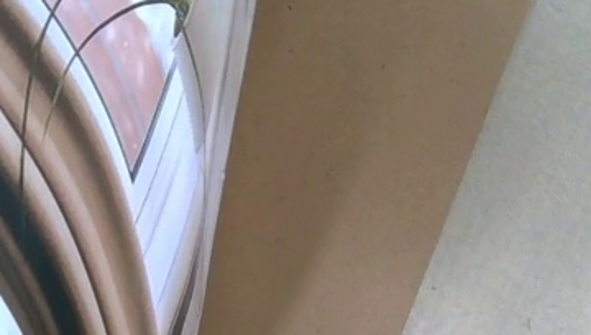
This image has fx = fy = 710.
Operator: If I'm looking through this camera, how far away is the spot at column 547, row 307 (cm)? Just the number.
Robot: 26.5
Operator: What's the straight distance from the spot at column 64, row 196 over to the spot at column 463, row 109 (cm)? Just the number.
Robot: 16.6
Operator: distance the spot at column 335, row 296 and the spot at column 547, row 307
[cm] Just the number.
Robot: 7.8
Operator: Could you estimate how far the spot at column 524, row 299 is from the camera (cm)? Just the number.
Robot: 26.6
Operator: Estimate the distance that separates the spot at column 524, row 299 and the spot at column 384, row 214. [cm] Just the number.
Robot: 6.0
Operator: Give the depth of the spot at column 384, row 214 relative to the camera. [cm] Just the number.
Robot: 27.2
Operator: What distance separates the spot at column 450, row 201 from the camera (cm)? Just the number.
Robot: 26.6
